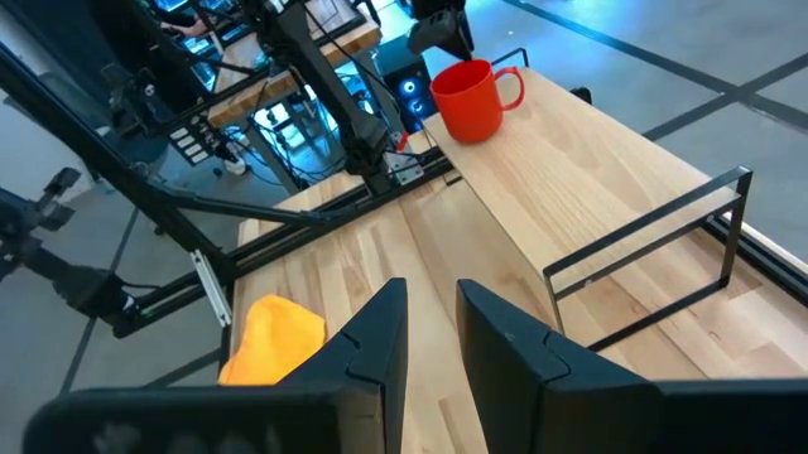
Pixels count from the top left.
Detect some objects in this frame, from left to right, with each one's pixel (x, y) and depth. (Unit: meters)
- orange cloth: [279, 334]; 0.640 m
- red mug: [465, 95]; 0.539 m

